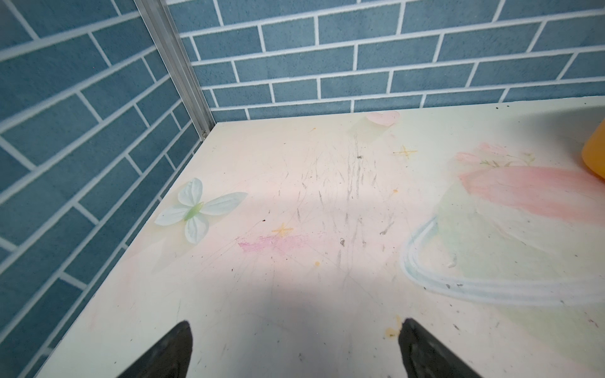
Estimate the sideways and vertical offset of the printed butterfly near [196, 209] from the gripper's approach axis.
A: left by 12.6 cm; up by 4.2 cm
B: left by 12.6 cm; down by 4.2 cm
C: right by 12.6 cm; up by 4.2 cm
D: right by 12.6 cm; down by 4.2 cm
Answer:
B
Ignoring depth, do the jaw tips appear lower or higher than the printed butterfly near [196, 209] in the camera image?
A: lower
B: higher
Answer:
A
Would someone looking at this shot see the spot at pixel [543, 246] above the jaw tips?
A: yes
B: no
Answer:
A
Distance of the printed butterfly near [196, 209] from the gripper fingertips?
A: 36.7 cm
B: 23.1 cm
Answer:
B
